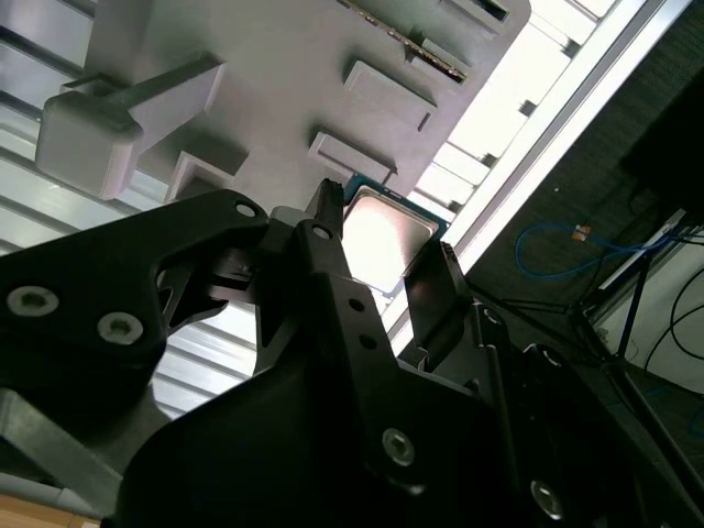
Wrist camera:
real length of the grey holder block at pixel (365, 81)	5.5 centimeters
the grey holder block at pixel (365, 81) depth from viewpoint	25.6 centimeters
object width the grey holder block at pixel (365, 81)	1.7 centimeters
